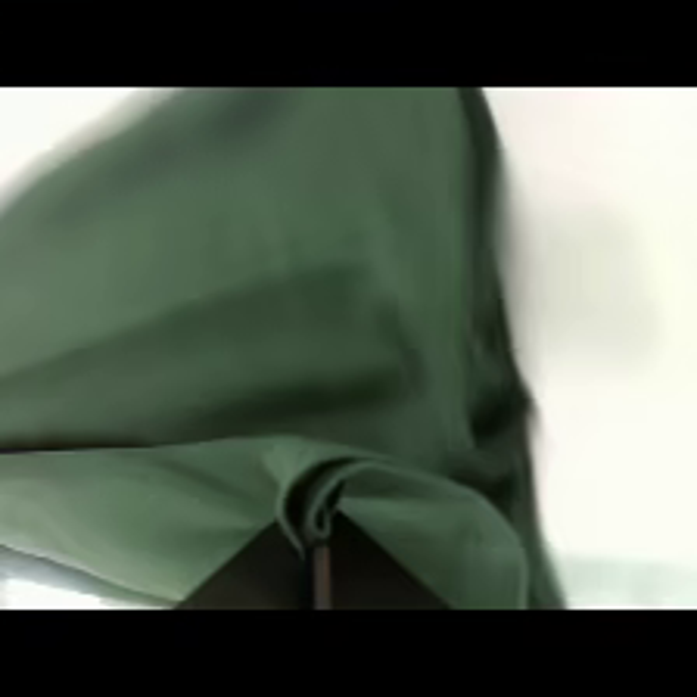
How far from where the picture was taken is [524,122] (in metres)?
0.180

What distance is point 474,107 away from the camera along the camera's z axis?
0.613 ft

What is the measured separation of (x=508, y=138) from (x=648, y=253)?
46 mm

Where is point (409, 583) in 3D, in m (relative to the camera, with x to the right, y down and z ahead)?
(0.021, 0.039, 0.141)

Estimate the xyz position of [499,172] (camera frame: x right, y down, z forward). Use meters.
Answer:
(0.052, -0.057, 0.188)

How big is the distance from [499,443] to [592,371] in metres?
0.035

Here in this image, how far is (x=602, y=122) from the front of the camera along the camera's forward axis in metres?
0.168

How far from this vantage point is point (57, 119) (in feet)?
0.983

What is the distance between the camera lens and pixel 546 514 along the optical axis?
0.680ft

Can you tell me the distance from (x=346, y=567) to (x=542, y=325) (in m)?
0.089

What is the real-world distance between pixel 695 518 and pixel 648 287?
6.0 cm

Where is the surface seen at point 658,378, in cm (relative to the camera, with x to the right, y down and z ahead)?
(8.8, -0.2, 17.7)

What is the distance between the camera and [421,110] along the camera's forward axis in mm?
191

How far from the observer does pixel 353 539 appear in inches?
6.55

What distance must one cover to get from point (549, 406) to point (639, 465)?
0.027m

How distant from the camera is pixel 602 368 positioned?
18.5 centimetres

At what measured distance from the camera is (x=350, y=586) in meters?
0.142

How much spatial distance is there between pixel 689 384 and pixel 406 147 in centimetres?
9.4
